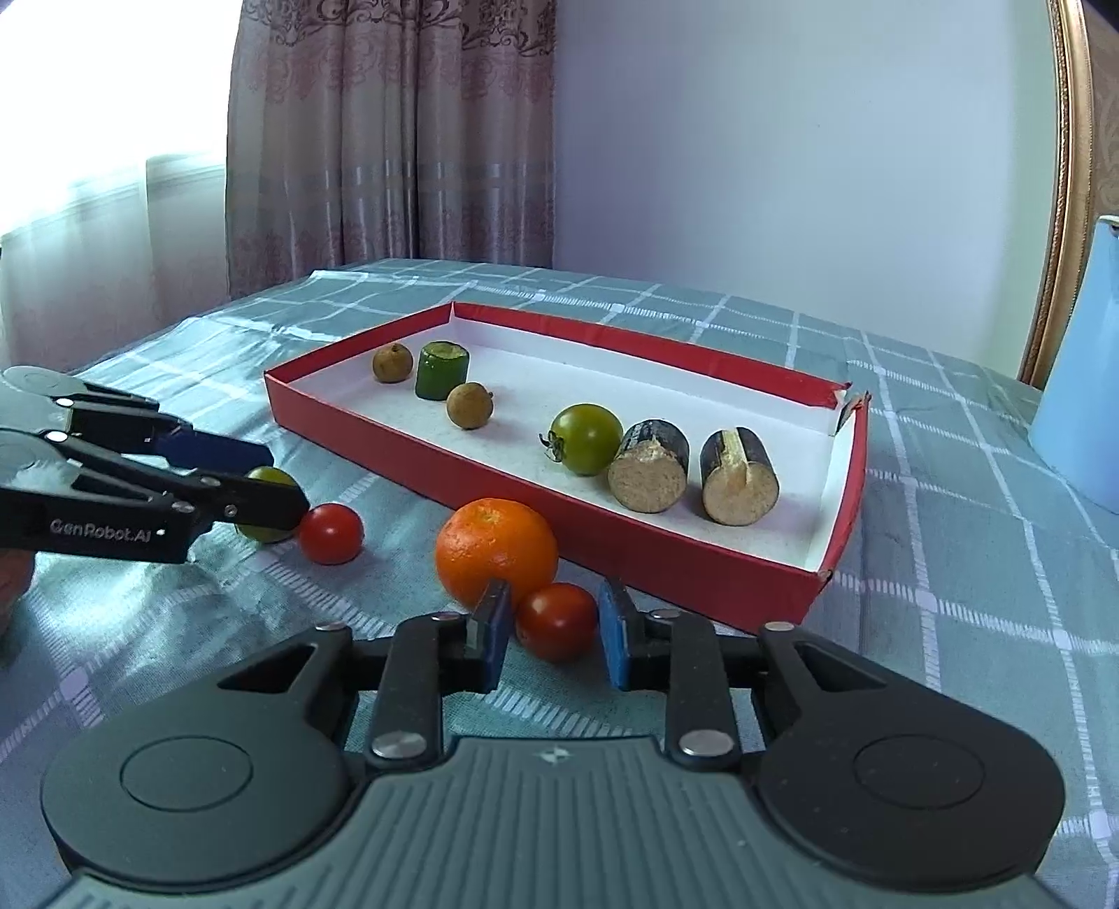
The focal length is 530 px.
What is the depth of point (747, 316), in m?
0.53
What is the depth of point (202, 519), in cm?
14.5
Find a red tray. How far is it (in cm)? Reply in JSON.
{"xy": [542, 364], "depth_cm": 37.3}
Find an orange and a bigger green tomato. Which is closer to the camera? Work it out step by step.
Orange: pixel (495, 538), depth ~ 16.9 cm
Bigger green tomato: pixel (585, 437), depth ~ 24.2 cm
Depths: 16.9 < 24.2
Closer to the camera: orange
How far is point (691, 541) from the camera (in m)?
0.17
